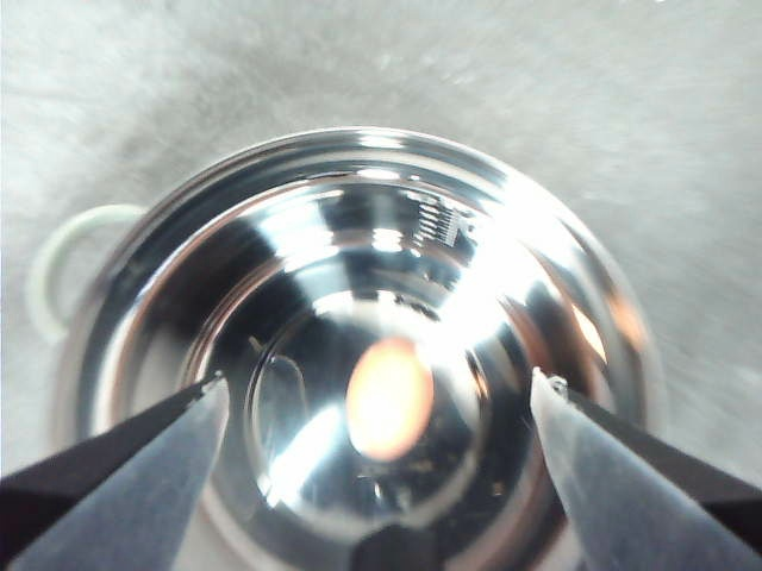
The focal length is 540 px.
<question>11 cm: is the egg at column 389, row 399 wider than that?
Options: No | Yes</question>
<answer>No</answer>
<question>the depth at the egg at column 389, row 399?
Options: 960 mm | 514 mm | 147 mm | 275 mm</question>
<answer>275 mm</answer>
